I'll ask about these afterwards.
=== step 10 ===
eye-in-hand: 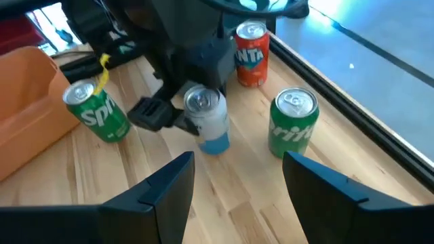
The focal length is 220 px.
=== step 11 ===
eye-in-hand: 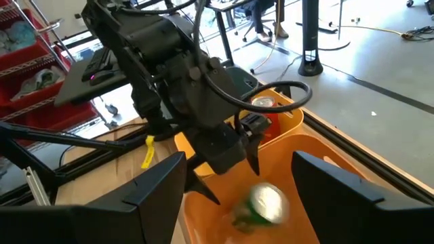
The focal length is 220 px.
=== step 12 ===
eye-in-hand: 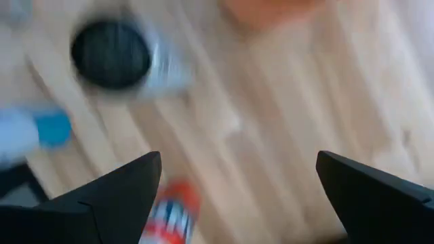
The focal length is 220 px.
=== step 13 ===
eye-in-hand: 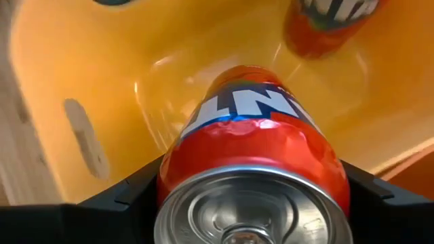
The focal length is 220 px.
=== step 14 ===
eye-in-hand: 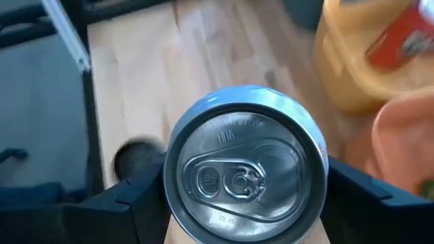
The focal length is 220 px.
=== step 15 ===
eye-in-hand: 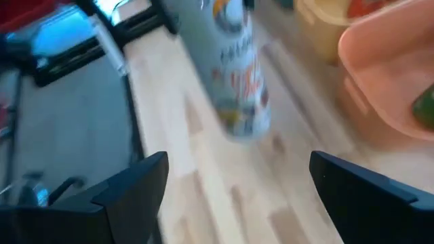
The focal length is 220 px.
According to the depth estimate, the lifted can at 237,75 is 18 cm from the camera.
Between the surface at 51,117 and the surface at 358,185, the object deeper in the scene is the surface at 51,117.
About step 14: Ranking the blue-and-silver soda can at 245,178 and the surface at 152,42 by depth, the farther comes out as the surface at 152,42.
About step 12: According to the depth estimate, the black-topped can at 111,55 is 14 cm from the camera.
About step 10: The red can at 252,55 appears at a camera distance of 40 cm.
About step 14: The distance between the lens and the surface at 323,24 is 31 cm.
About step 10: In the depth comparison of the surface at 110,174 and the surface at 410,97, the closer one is the surface at 110,174.
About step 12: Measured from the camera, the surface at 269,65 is 28 cm away.
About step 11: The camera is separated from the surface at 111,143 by 69 cm.
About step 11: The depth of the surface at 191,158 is 32 cm.
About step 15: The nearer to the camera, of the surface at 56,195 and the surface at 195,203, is the surface at 195,203.
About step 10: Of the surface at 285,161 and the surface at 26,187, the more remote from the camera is the surface at 26,187.
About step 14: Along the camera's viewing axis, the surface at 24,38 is 46 cm out.
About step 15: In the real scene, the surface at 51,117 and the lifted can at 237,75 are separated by 223 cm, point to point.
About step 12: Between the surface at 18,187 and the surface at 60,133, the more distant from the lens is the surface at 18,187.
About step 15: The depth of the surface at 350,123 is 38 cm.
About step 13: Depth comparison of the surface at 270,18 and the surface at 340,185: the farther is the surface at 270,18.
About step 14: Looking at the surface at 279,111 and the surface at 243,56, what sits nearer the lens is the surface at 279,111.
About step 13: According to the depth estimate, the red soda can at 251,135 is 6 cm from the camera.
